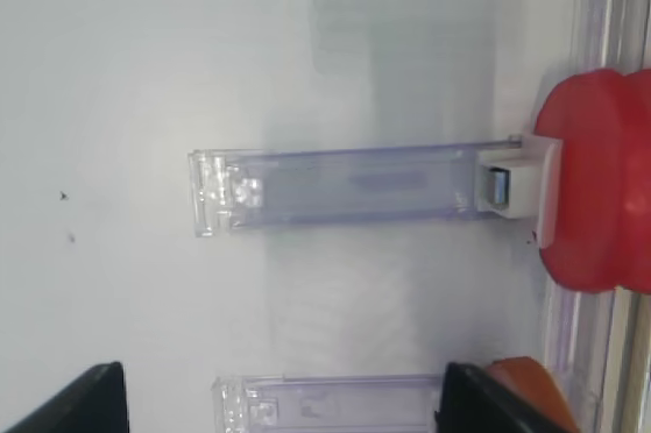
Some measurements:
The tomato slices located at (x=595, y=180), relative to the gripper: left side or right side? right
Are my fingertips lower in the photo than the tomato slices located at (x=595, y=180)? yes
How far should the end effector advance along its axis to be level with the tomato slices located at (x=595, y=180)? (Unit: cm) roughly 8.1 centimeters
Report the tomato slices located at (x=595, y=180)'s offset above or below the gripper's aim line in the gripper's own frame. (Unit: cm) up: 2.3 centimeters
